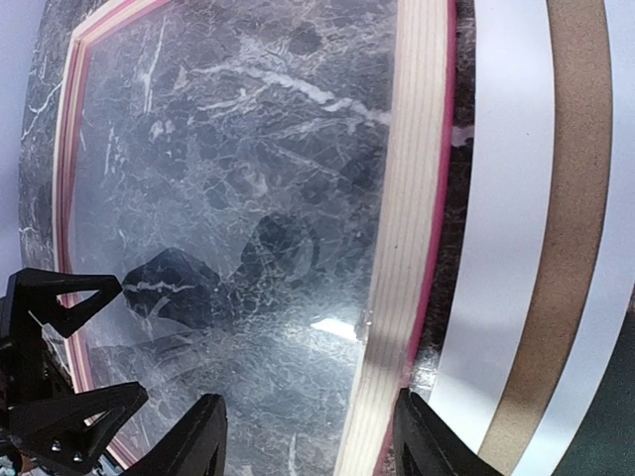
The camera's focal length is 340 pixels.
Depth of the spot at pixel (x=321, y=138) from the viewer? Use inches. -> Its depth is about 5.1in.
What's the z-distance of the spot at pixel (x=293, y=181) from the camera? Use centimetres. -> About 13.9cm from the camera.
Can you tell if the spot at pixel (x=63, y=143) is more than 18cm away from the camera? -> Yes.
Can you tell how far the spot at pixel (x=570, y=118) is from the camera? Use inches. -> Roughly 3.0in.
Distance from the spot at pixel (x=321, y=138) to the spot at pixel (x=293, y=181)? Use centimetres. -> It's about 2.2cm.
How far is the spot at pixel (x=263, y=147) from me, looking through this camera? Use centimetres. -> Around 14.5cm.
